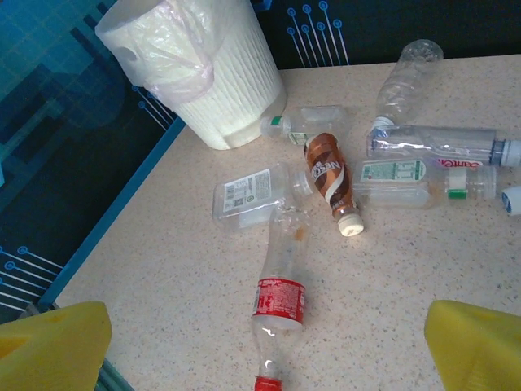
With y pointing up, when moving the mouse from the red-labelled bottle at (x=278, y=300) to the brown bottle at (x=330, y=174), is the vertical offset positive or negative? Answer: Positive.
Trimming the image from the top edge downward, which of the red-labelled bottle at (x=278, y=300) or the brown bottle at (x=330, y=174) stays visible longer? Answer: The red-labelled bottle.
